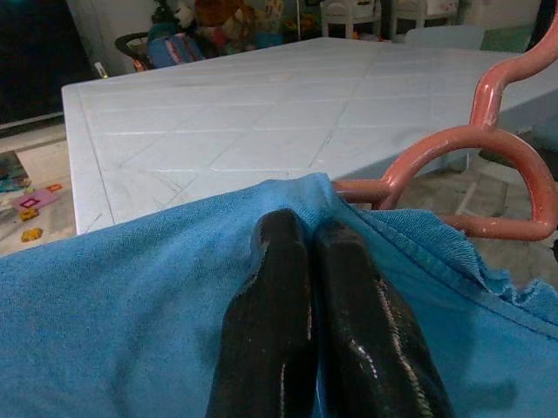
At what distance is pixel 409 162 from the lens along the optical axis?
129mm

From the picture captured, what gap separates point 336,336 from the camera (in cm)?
6.0

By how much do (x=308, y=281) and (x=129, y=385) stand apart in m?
0.085

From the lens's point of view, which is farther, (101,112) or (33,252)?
(101,112)

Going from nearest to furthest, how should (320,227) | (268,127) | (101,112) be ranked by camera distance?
(320,227) → (268,127) → (101,112)

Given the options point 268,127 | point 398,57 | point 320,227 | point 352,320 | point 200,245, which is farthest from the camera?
point 398,57

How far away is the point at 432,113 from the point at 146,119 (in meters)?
0.439

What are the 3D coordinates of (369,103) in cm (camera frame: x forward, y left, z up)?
(53.7, -13.4, 15.9)

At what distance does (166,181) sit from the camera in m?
0.383

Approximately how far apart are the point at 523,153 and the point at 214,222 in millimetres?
115

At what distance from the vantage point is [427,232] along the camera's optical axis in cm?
11.5

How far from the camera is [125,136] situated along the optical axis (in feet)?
1.713

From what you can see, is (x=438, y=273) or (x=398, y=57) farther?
(x=398, y=57)

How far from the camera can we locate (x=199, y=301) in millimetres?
111

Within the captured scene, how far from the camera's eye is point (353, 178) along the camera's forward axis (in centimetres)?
36.4

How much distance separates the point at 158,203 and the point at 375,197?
0.873 feet

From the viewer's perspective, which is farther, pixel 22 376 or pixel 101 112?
pixel 101 112

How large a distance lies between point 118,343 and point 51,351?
0.068 ft

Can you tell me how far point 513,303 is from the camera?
11.9 centimetres

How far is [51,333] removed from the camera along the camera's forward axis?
0.365 feet

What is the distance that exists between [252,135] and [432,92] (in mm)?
297

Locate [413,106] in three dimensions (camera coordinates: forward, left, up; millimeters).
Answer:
(502, -189, 144)

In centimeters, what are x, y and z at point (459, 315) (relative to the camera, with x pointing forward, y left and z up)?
(11.9, -6.1, -3.7)
